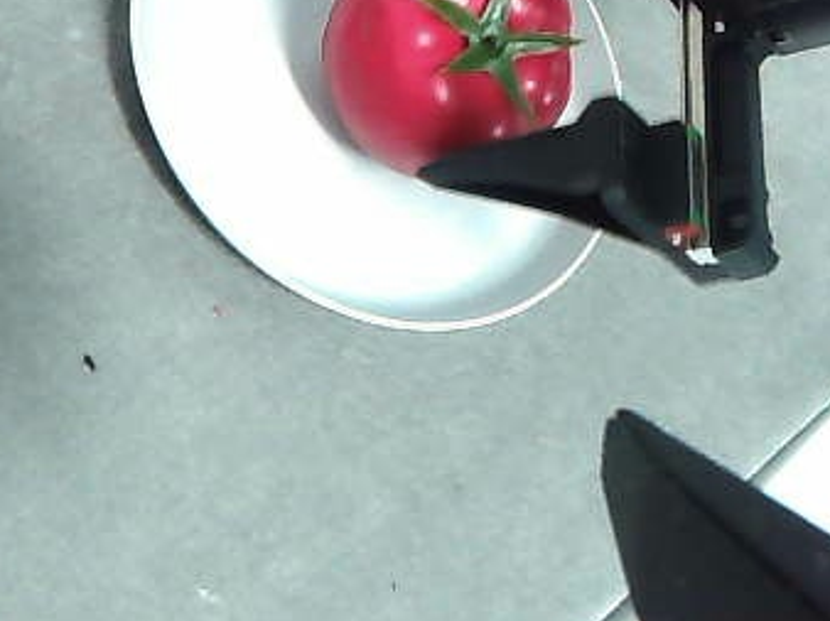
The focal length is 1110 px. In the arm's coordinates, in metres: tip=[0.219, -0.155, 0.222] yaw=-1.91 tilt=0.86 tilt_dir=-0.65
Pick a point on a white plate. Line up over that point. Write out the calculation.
White plate: pixel (229, 33)
Spot straight below the gripper: (21, 611)
Gap right in the picture: about 0.050 m
Gap up in the picture: about 0.182 m
Picture right, in the arm's axes = (cos(yaw), sin(yaw)) = (cos(-1.91), sin(-1.91)) = (-0.333, -0.943)
Picture up, in the arm's axes = (-sin(yaw), cos(yaw)) = (0.943, -0.333)
Move = gap right * picture right + gap up * picture up = 0.050 * (-0.333, -0.943) + 0.182 * (0.943, -0.333) = (0.155, -0.108) m
Target = tip + move = (0.219, -0.155) + (0.155, -0.108) = (0.374, -0.263) m
Length of the move = sqrt(0.155^2 + (-0.108)^2) = 0.189 m
Already lined up (within 0.02 m)? 0.189 >= 0.02, so no
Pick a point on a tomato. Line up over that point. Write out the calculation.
Tomato: pixel (450, 47)
Spot straight below the gripper: (21, 611)
Gap right in the picture: about 0.104 m
Gap up in the picture: about 0.154 m
Picture right, in the arm's axes = (cos(yaw), sin(yaw)) = (cos(-1.91), sin(-1.91)) = (-0.333, -0.943)
Picture up, in the arm's axes = (-sin(yaw), cos(yaw)) = (0.943, -0.333)
Move = gap right * picture right + gap up * picture up = 0.104 * (-0.333, -0.943) + 0.154 * (0.943, -0.333) = (0.111, -0.149) m
Target = tip + move = (0.219, -0.155) + (0.111, -0.149) = (0.330, -0.304) m
Length of the move = sqrt(0.111^2 + (-0.149)^2) = 0.186 m
Already lined up (within 0.02 m)? 0.186 >= 0.02, so no
